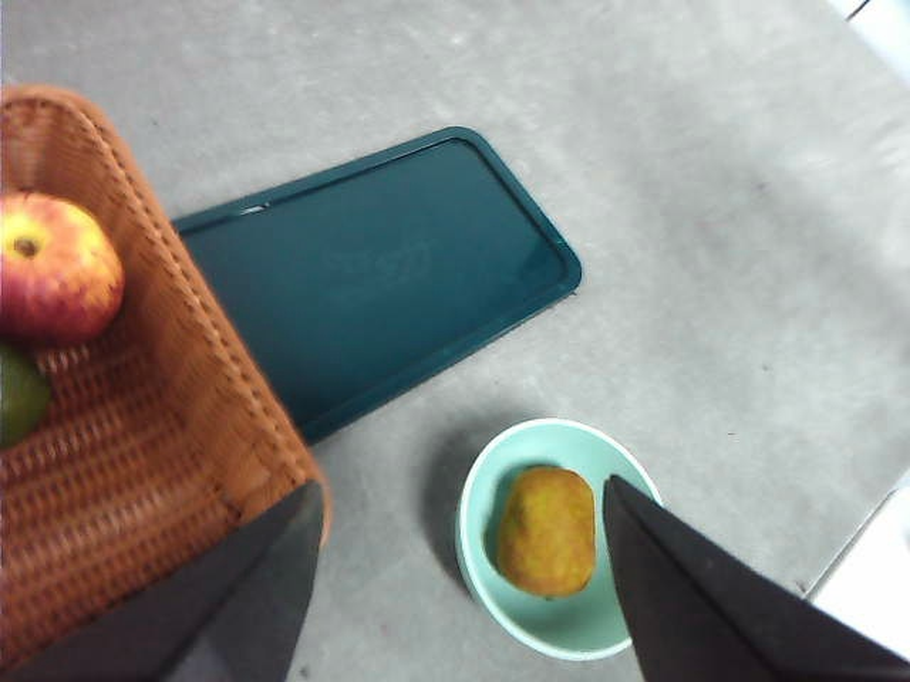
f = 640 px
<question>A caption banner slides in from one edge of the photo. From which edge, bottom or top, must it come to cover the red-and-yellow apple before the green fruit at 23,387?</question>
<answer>Top.</answer>
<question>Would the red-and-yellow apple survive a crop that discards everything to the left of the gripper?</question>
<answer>No.</answer>
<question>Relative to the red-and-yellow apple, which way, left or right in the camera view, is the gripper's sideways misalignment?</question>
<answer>Right.</answer>
